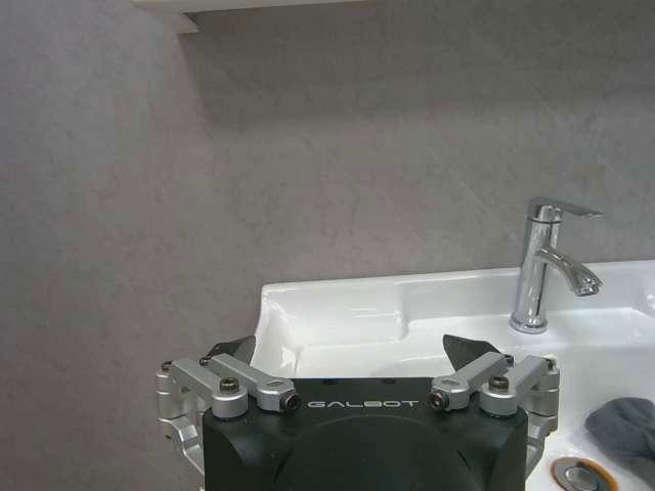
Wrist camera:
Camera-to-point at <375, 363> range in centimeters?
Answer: approx. 53.0 cm
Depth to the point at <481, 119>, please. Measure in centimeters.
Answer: approx. 56.2 cm
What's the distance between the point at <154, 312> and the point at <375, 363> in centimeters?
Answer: approx. 36.6 cm
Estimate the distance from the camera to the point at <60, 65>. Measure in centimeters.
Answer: approx. 53.9 cm
